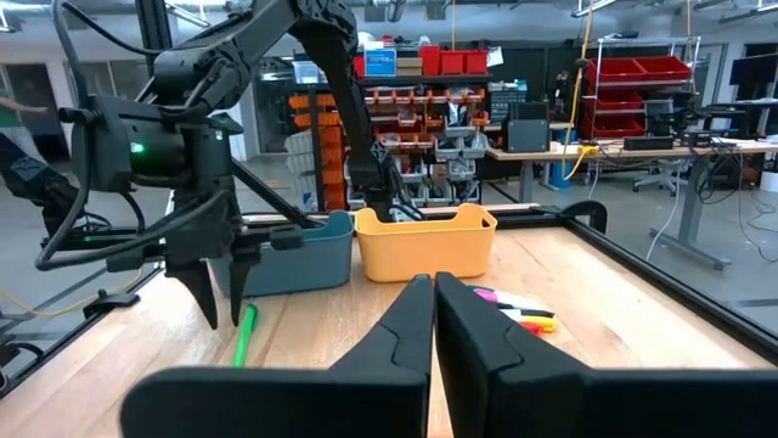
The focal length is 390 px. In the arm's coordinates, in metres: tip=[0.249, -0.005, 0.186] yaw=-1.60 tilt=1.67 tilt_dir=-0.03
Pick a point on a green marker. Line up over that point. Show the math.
Green marker: pixel (243, 333)
Where the gripper would land: below the image
Offset right in the image ≈ -0.187 m
Offset up in the image ≈ 0.294 m
Image right, in the arm's axes = (cos(yaw), sin(yaw)) = (cos(-1.60), sin(-1.60)) = (-0.029, -1.000)
Image up, in the arm's axes = (-sin(yaw), cos(yaw)) = (1.000, -0.029)
Move = offset right · image right + offset up · image up = -0.187 · (-0.029, -1.000) + 0.294 · (1.000, -0.029) = (0.299, 0.178) m
Goal = tip + move = (0.249, -0.005) + (0.299, 0.178) = (0.548, 0.173) m
Distance to move = √(0.299² + 0.178²) = 0.348 m
Lined up to begin with (within 0.02 m)? 0.348 ≥ 0.02, so no
